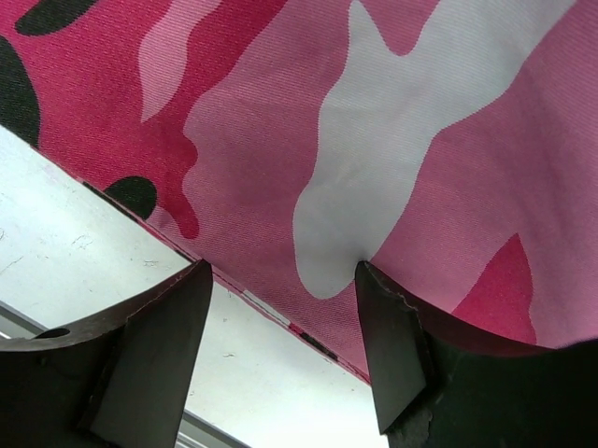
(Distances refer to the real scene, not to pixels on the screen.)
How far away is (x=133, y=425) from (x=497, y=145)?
121 millimetres

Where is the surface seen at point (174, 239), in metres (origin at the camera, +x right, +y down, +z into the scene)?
(-0.049, 0.004, 0.143)

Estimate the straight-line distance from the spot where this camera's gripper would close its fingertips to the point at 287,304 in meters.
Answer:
0.016

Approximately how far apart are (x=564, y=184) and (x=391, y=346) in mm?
71

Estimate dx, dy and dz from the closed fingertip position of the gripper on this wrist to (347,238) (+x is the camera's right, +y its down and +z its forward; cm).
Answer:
(2.4, -1.3, -1.5)

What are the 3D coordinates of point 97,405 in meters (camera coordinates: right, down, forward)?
(-0.037, 0.032, 0.066)

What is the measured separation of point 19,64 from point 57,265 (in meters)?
0.104

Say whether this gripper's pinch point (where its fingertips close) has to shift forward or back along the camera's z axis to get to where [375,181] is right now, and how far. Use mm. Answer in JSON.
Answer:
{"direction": "back", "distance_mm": 30}

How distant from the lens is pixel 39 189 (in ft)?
0.499

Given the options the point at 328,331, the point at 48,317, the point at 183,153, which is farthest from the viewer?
the point at 48,317

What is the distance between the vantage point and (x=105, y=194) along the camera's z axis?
13.5 centimetres

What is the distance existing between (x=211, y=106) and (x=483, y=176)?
8.8 cm

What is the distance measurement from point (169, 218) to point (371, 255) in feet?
0.253

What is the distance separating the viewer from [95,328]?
0.257 feet

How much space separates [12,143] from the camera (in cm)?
14.0

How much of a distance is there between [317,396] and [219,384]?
6.1 centimetres

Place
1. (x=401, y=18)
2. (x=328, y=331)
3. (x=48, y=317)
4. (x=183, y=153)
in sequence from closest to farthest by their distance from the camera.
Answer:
(x=401, y=18) → (x=183, y=153) → (x=328, y=331) → (x=48, y=317)

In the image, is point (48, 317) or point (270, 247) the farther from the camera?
point (48, 317)

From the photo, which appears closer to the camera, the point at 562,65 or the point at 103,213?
the point at 562,65

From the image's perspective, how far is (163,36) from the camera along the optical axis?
0.101m

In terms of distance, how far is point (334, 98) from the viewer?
10.5cm

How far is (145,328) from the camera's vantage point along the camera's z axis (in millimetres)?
86

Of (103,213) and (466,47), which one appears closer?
(466,47)

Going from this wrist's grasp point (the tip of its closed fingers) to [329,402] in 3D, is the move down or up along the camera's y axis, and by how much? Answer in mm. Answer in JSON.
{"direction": "down", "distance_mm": 86}

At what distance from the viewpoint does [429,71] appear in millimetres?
98

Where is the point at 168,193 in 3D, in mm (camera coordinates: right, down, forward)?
(-47, -13, 132)

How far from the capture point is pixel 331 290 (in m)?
0.148
